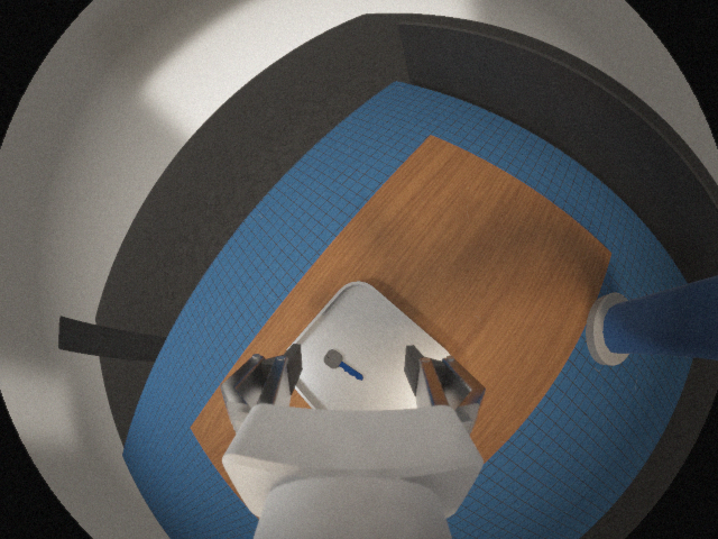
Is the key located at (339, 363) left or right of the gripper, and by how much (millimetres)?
left: 17
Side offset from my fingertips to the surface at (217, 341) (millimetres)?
left: 226
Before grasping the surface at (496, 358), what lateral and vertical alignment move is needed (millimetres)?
right: 155, then down: 44
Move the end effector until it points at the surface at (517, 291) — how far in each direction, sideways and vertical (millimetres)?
right: 187, then up: 27
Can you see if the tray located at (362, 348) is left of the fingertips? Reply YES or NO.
NO
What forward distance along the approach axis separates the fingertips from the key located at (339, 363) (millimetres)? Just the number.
104
